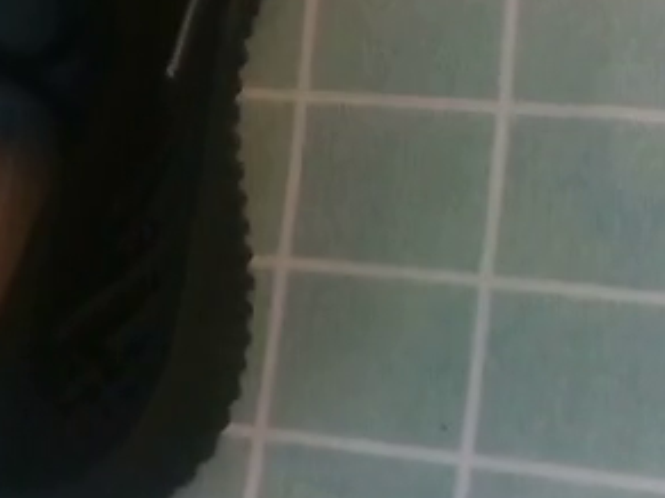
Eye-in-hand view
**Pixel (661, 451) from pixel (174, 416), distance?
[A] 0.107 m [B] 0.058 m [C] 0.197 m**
A

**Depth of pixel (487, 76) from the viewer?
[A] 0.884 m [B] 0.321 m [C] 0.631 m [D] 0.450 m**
B

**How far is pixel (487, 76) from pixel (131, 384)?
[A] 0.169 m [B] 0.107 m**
B

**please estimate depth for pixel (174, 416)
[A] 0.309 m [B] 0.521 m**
A

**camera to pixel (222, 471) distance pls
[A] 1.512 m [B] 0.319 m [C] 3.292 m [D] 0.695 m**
B

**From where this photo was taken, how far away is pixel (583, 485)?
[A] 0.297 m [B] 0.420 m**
A

